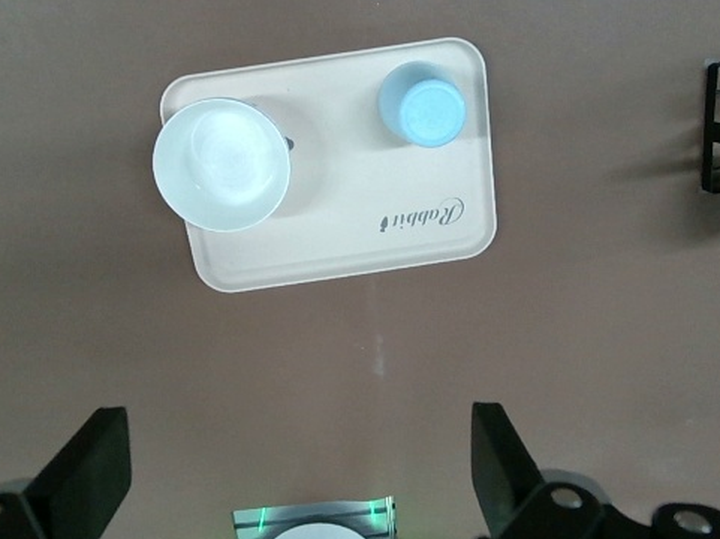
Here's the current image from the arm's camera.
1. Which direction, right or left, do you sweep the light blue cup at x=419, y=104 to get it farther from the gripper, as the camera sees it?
Right
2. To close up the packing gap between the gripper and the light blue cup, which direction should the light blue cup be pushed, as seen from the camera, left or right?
Left
